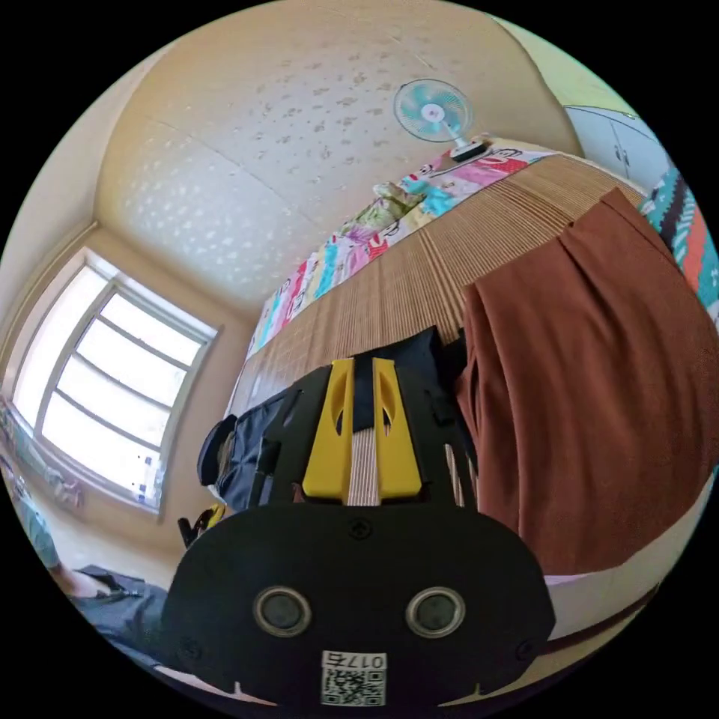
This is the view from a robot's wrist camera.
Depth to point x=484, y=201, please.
46.6 centimeters

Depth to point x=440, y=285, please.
48.0 centimeters

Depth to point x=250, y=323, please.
216.1 centimeters

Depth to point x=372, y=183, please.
105.1 centimeters

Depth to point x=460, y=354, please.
31.4 centimeters

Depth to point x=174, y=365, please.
163.7 centimeters

